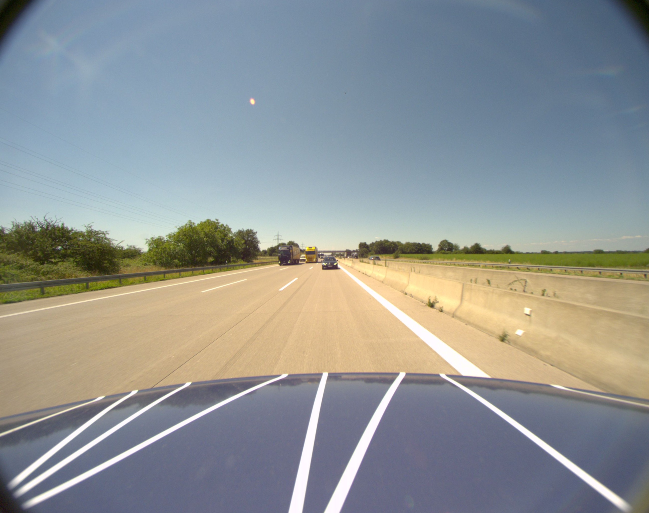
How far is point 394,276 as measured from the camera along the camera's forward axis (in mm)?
10586

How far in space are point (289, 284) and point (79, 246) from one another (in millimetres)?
23035

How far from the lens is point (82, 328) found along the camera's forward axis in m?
5.81

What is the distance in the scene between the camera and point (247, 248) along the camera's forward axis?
57840 mm

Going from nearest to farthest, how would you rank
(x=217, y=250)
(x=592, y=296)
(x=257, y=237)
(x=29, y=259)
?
(x=592, y=296)
(x=29, y=259)
(x=217, y=250)
(x=257, y=237)

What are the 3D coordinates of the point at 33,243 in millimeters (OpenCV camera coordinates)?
(-26247, -1389, 20456)

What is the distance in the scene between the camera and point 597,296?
178 inches

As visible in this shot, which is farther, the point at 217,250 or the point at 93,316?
the point at 217,250

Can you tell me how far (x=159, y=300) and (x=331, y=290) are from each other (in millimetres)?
7407

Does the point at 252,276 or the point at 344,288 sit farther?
the point at 252,276

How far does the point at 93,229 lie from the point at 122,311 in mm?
23581

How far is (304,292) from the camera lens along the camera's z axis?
10708mm

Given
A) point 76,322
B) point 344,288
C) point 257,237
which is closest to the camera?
point 76,322

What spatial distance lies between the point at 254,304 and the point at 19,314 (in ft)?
25.2

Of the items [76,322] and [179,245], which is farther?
[179,245]

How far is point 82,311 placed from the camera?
784cm

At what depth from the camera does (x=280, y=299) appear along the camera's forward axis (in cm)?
893

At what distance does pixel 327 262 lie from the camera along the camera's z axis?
96.1 ft

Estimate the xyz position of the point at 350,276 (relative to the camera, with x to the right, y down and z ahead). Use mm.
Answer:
(1882, 1342, 17212)

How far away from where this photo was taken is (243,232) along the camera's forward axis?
57.5 m

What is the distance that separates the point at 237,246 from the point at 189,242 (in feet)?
53.6

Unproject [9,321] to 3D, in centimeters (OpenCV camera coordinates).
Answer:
(-953, 186, 686)

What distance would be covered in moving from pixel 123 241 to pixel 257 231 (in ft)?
114
